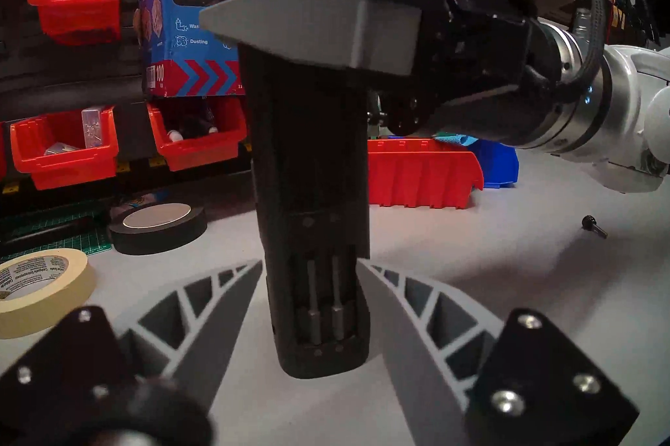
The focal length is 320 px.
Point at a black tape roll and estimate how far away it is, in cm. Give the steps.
Location: (151, 229)
Endpoints: (110, 239), (205, 215)
Span in the image = sqrt((205 - 110)^2 + (239 - 215)^2) = 98 px
Real span: about 10.6 cm
Distance = focal length * real span / span in the image = 320 * 10.6 / 98 = 34.6 cm
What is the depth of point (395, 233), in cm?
33.8
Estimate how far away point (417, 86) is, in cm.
12.0
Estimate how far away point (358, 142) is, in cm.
14.1
